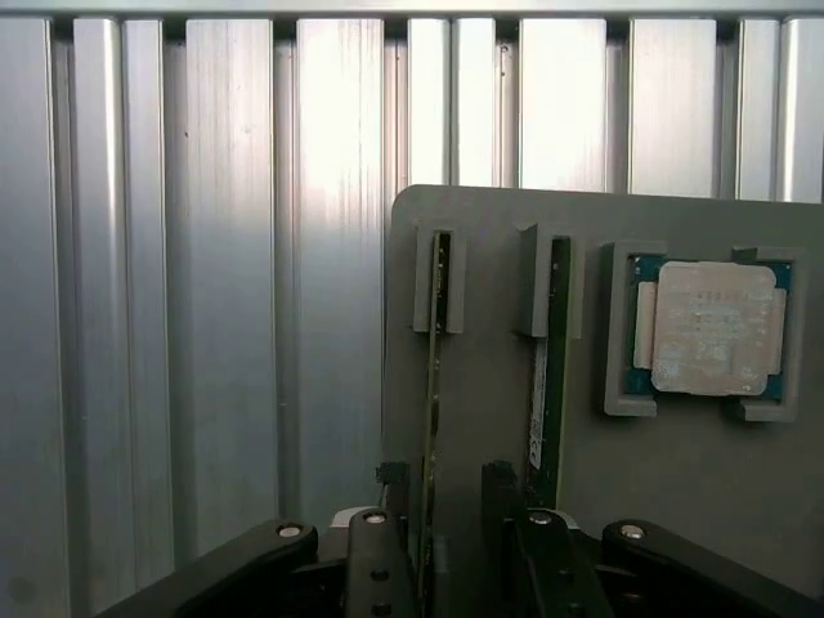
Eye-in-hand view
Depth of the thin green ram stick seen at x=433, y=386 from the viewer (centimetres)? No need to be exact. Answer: 17 cm or so.
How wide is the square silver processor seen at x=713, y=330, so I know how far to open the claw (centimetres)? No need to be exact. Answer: About 4 cm.
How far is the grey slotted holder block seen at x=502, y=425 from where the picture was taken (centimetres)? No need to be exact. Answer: That's 18 cm.
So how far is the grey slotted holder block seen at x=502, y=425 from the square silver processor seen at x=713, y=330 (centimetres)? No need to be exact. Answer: It comes to 8 cm.
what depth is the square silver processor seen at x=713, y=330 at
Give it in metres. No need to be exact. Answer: About 0.16 m.
